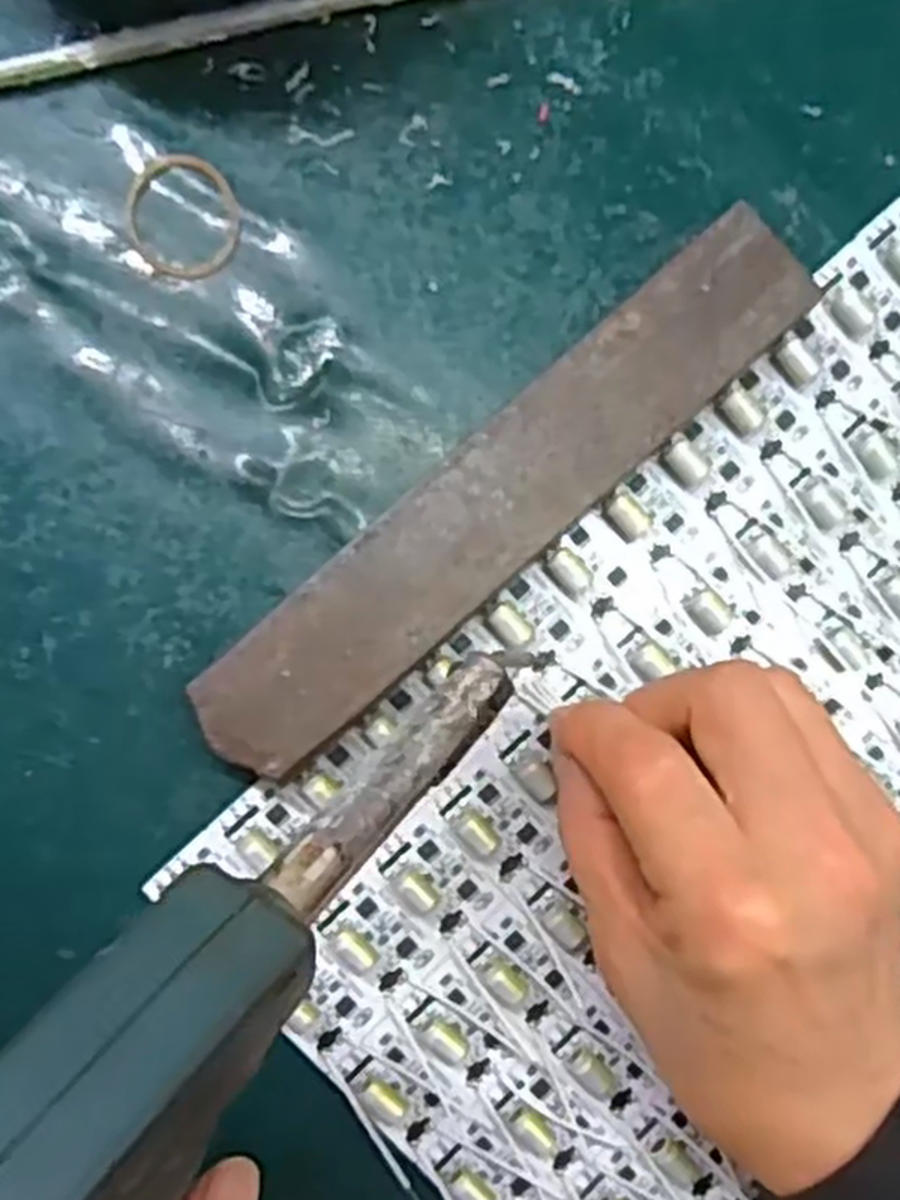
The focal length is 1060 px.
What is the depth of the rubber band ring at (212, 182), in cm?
27.5
